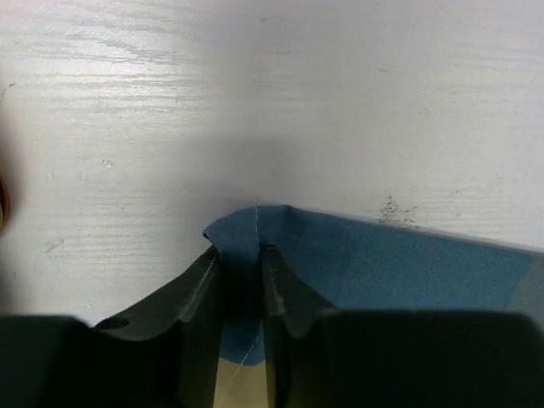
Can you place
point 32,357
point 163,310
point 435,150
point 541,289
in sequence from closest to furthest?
point 32,357 < point 163,310 < point 435,150 < point 541,289

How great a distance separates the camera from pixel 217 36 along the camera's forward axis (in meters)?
0.123

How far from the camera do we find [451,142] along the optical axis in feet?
0.472

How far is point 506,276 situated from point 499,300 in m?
0.012

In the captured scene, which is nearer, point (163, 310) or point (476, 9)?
point (163, 310)

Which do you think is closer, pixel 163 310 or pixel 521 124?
pixel 163 310

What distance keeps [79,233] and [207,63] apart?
3.09 inches

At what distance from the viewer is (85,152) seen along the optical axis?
0.130 metres

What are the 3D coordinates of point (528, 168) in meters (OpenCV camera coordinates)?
(0.101, -0.014, 0.151)

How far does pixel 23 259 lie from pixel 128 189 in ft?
0.166

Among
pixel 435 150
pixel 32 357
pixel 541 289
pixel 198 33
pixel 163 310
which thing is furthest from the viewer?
pixel 541 289

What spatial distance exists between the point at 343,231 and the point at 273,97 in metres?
0.057

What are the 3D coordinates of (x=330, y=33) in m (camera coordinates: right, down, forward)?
(0.020, -0.057, 0.127)

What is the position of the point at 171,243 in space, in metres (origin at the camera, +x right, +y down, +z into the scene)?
(-0.039, 0.015, 0.145)

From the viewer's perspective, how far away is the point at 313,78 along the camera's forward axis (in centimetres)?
13.1

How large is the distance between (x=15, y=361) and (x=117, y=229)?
116mm

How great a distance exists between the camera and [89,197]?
5.32 inches

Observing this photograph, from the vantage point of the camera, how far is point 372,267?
154mm

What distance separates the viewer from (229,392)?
16.7 centimetres

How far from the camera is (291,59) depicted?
0.128 meters

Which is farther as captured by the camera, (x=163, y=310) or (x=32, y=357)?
(x=163, y=310)

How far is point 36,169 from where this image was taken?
130 mm
